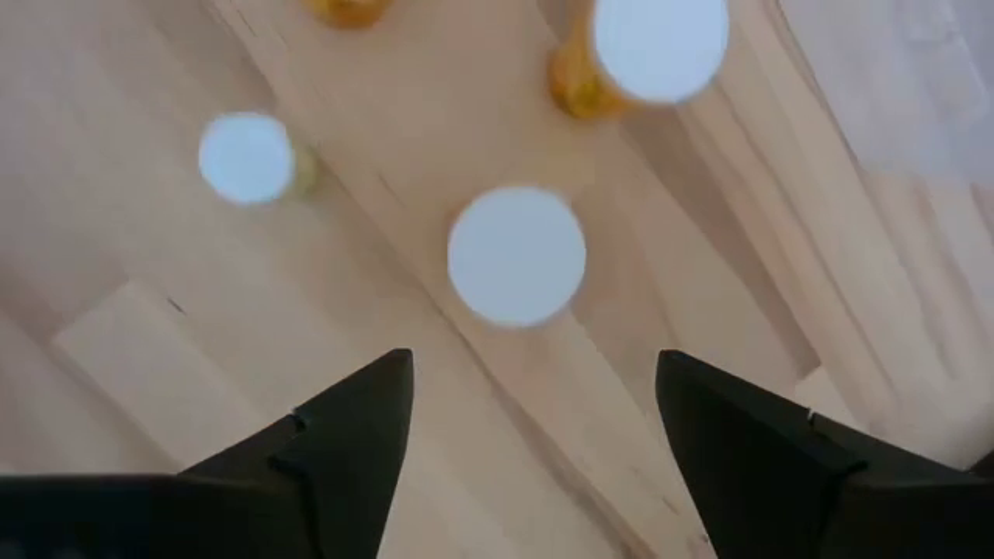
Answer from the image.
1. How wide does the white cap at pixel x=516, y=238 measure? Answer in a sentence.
For the white cap at pixel x=516, y=238, the width is 4.3 centimeters.
